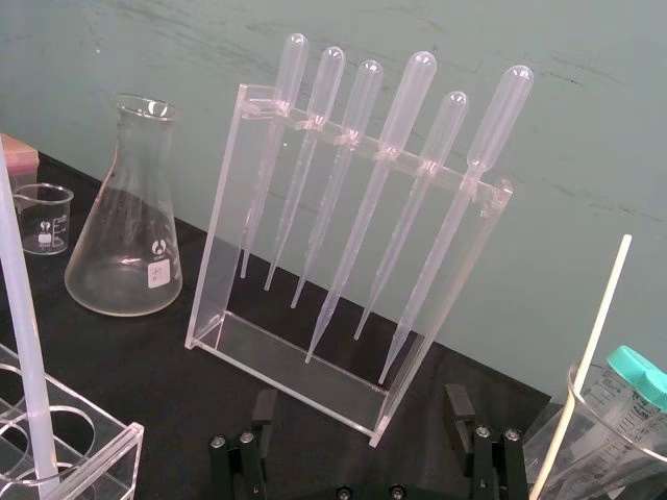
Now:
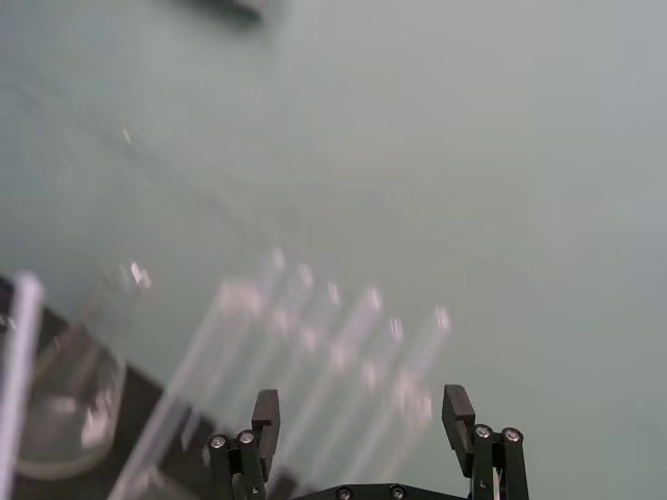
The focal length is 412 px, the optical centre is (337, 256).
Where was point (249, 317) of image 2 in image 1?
[279, 125]
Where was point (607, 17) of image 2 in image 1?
out of view
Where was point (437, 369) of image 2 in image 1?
[520, 198]
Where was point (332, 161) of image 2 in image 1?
out of view
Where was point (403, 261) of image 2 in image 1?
[471, 79]
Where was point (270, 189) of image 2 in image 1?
[304, 24]
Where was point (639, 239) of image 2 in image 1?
out of view
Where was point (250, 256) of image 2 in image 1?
[298, 110]
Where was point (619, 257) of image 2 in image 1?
out of view
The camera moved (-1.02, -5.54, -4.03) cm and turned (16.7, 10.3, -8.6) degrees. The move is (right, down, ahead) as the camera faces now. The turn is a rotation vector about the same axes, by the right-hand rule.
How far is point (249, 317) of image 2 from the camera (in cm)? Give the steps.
In image 1: (279, 125)
Lens distortion: small
With the camera's turn undone = (279, 125) rotated by (-16.7, -10.3, 8.6) degrees = (217, 234)
Shift in y = 234 - 317 = -83 px
Pixels from centre = 234 - 256 = -22 px
Depth = (focal length * move down - pixels from centre * move ahead) / shift = (412 * (-5.54) - (-22) * (-4.03)) / (-83) = (-2282.48 - 88.66) / (-83) = -2371.14 / (-83) = 28.6 cm
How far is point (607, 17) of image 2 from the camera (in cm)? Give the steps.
In image 1: out of view, so can't triangulate
Depth by eye: about 59.2 cm
